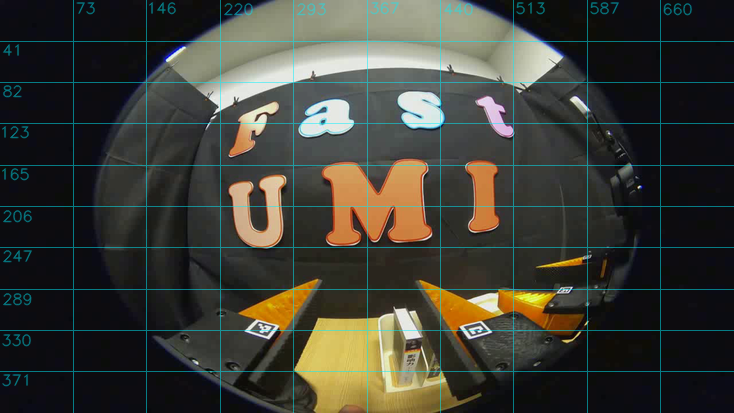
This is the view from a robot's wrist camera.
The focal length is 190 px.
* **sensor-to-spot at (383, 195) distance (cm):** 59.8
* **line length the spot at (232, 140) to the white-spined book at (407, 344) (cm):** 105.9
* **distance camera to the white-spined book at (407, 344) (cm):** 22.7
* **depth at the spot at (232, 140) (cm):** 65.8
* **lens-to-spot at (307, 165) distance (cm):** 61.4
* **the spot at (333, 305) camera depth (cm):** 63.2
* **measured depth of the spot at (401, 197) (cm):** 59.8
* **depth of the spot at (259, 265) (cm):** 64.2
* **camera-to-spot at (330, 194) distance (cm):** 60.9
